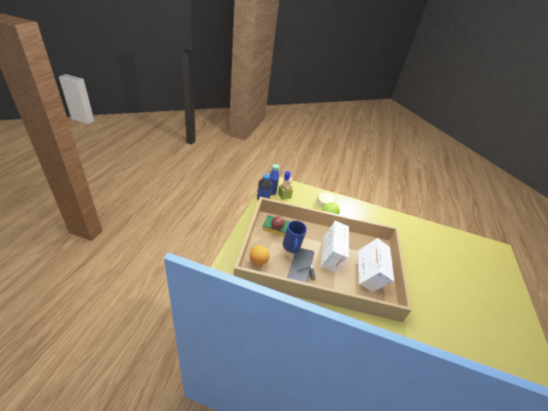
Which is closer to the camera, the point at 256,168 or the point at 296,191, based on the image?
the point at 296,191

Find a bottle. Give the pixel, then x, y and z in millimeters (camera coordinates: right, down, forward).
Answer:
(265,187), at (-40, -82, 1400)

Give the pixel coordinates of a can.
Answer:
(324, 199)

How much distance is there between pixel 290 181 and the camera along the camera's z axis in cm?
143.6

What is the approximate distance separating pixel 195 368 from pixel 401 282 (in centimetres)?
81.2

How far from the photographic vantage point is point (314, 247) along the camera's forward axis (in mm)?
1280

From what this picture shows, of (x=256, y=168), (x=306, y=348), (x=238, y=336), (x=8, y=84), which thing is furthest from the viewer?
(x=256, y=168)

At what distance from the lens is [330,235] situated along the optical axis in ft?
4.028

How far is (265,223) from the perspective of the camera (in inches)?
51.48

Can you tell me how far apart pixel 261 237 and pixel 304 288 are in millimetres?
309

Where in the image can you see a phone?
(300, 263)

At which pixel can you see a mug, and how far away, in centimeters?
(294, 239), 113.6 centimeters

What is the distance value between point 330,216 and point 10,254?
6.054ft

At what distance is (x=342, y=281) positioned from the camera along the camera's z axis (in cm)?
117.0

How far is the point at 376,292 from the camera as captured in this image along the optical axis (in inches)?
45.35

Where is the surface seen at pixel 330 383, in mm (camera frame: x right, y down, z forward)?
(161, 509, 901)

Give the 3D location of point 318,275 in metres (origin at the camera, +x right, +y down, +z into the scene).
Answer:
(0.168, 0.261, 1.177)

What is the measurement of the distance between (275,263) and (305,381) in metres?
0.407

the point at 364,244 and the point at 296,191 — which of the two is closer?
the point at 364,244

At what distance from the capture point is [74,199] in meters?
1.749

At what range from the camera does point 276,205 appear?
136.8 centimetres
